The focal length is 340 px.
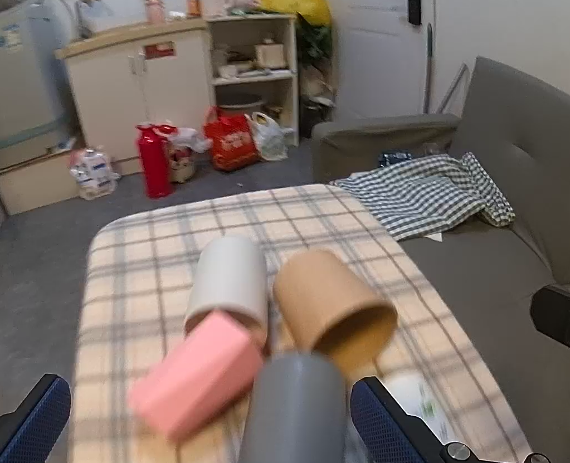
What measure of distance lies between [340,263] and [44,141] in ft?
5.537

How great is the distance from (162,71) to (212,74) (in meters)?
0.303

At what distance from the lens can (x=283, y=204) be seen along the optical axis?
503mm

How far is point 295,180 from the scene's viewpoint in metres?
1.687

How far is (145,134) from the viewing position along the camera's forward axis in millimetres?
1376

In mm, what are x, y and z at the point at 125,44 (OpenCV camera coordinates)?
(-701, -945, 1358)

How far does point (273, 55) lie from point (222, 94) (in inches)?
15.06

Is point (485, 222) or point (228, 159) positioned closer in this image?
point (485, 222)

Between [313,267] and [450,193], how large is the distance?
0.740 m

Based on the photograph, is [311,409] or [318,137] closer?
[311,409]

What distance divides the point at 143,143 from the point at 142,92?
0.373 metres

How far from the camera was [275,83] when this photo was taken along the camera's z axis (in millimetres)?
1953

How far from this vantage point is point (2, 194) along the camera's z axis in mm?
1375

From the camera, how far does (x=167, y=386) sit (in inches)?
8.14

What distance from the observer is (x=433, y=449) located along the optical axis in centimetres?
6.7

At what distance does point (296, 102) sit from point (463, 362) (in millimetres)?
1896

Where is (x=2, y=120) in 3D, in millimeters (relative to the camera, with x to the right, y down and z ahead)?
(-1319, -623, 1195)

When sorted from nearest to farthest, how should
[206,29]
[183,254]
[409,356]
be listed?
[409,356], [183,254], [206,29]

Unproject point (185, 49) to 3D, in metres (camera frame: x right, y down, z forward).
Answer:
(-0.438, -0.926, 1.489)

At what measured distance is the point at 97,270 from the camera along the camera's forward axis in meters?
0.373

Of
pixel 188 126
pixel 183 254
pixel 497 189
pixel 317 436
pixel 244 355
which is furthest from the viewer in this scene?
pixel 188 126

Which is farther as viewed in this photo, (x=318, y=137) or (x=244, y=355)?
(x=318, y=137)

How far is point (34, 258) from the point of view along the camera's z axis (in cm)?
115.7
